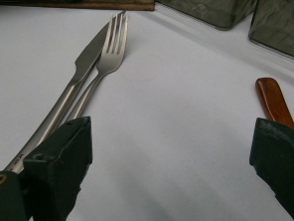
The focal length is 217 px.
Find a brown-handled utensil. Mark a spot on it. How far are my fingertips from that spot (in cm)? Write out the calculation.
Where the fingertips would meet: pixel (167, 125), depth ≈ 11.2 cm
Brown-handled utensil: pixel (272, 99), depth ≈ 15.3 cm
Forward = object depth - fingertip depth = 15.3 - 11.2 = 4.1 cm
Right of the fingertips ≈ 7.8 cm
Down from the fingertips ≈ -1.5 cm
Total distance = √(forward² + right² + down²) = √(4.1² + 7.8² + (-1.5)²) = 8.9 cm
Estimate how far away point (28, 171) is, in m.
0.06
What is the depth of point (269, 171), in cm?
8.3
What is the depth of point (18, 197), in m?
0.05
